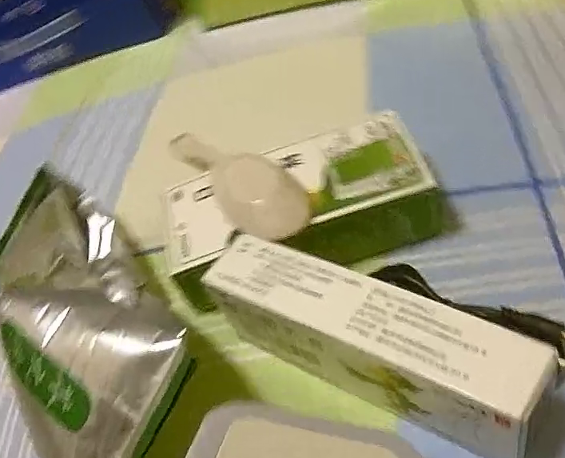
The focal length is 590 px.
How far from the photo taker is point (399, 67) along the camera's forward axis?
13.98 inches

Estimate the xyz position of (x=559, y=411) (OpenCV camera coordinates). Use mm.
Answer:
(95, 59, 182)

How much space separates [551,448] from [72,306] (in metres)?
0.181

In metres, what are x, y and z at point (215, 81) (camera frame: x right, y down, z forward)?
(-0.046, -0.103, 0.405)

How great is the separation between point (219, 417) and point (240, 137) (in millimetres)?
231

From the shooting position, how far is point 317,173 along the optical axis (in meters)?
0.256

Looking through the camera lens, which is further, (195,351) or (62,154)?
(62,154)

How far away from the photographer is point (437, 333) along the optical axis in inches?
6.86

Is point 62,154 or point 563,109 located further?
point 62,154

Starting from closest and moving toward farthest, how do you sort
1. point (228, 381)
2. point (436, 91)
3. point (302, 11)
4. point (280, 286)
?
point (280, 286)
point (228, 381)
point (436, 91)
point (302, 11)

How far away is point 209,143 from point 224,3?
171mm

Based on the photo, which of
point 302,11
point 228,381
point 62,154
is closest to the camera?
point 228,381

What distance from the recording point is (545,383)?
154 millimetres

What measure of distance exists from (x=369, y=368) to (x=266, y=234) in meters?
0.074

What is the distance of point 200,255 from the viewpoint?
24.4cm

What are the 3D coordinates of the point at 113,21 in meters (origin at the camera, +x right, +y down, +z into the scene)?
(-0.142, -0.185, 0.483)

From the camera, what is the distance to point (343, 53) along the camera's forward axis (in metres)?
0.386

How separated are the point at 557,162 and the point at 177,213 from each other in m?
0.179

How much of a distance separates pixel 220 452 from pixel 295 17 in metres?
0.384

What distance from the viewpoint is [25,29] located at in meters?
0.487

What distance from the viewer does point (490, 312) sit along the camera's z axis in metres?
0.198

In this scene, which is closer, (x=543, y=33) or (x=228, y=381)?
(x=228, y=381)

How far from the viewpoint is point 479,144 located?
0.288 m
